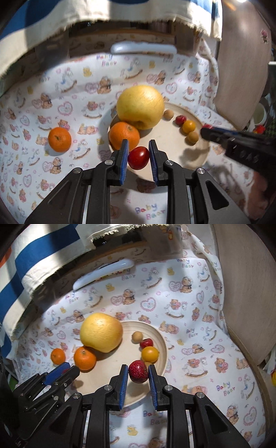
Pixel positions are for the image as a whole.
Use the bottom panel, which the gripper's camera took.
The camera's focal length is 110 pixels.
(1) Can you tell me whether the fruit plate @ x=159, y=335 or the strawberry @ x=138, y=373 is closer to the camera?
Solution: strawberry
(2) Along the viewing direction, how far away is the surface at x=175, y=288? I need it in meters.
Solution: 0.20
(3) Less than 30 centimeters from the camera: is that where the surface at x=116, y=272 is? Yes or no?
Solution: Yes
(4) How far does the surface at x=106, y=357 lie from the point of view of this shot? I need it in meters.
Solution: 0.22
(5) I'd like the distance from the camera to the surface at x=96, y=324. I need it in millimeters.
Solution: 171
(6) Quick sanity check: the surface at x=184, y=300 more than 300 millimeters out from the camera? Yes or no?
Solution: No
